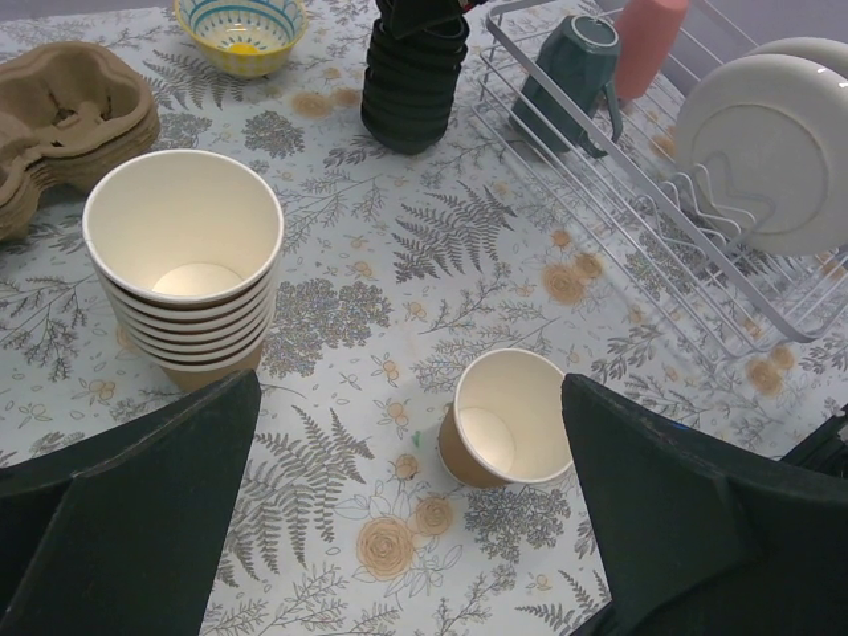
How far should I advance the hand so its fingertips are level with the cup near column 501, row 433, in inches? 4.5 inches
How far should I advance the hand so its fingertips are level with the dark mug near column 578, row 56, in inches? 16.0 inches
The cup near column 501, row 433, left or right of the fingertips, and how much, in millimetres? 70 millimetres right
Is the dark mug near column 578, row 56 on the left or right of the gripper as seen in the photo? right
